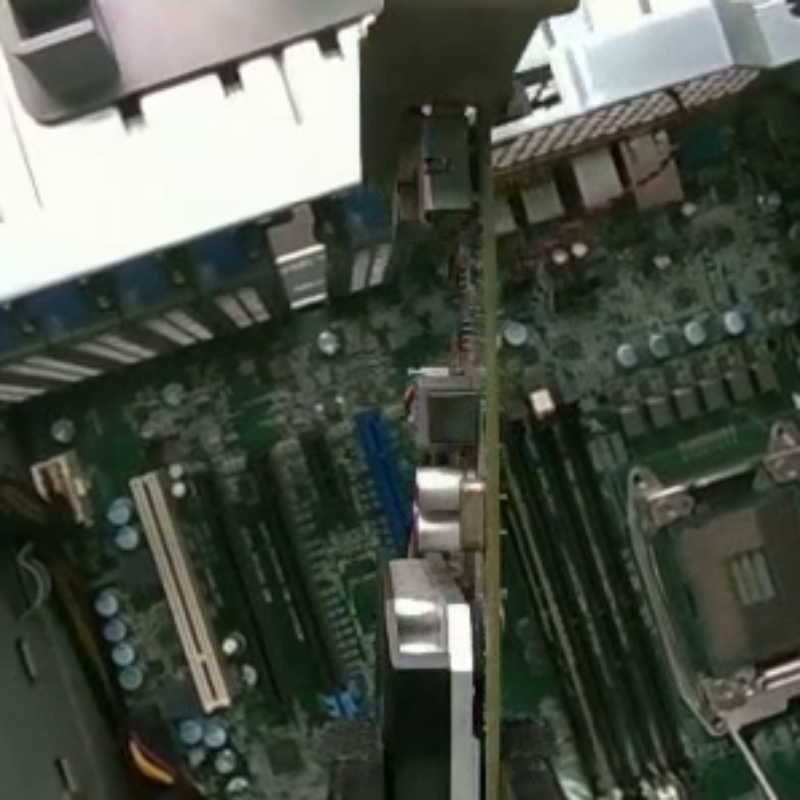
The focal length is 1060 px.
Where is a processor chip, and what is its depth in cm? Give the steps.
Pixel: (750, 565)
Edge pixels: (733, 508), (774, 658)
Apparent size = sqrt((774 - 733)^2 + (658 - 508)^2) = 156 px
Physical size ≈ 5.7 cm
Depth = focal length * physical size / apparent size = 1060 * 5.7 / 156 = 38.7 cm
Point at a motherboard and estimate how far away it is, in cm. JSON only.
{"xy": [769, 642], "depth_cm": 38.6}
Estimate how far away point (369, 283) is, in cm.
37.1
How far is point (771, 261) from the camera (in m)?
0.389
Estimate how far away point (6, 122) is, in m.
0.401
